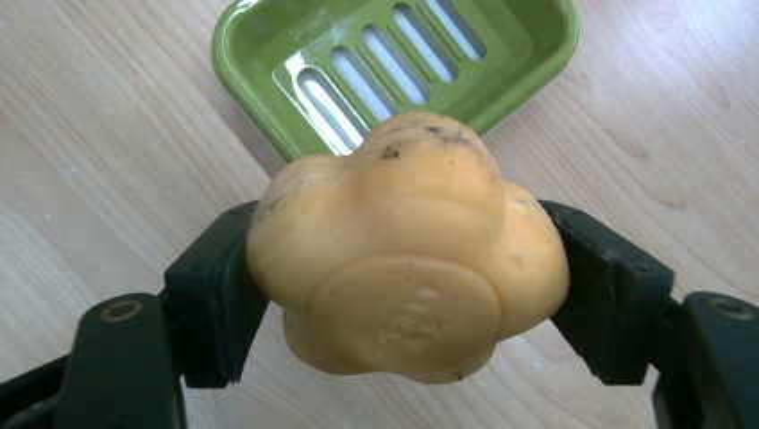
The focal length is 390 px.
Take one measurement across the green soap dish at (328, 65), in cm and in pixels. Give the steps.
True span ≈ 12.6 cm
Edge pixels: (222, 81), (548, 81)
Apparent span = 548 - 222 = 326 px
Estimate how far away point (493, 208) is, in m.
0.064
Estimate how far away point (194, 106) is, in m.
0.168
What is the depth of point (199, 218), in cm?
16.5
